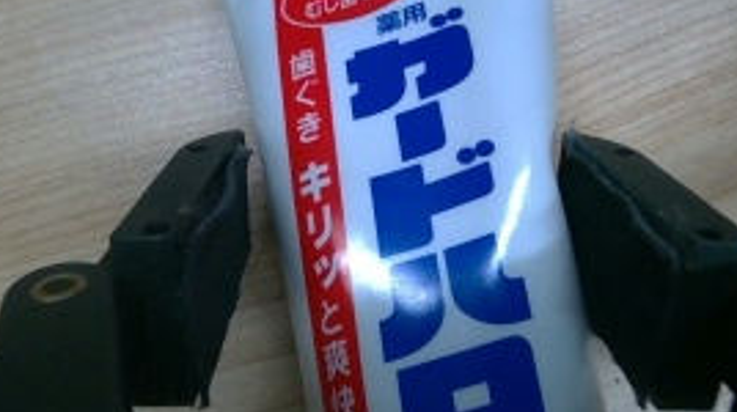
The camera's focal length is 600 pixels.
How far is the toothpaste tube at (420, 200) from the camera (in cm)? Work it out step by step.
Real size ≈ 4.1 cm
Endpoints: (276, 217), (555, 186)
Size in the image = √((555 − 276)² + (217 − 186)²) = 281 px
Depth = focal length × real size ÷ size in the image = 600 × 4.1 ÷ 281 = 8.8 cm
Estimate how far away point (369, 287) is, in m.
0.081
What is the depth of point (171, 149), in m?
0.116
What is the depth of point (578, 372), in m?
0.071
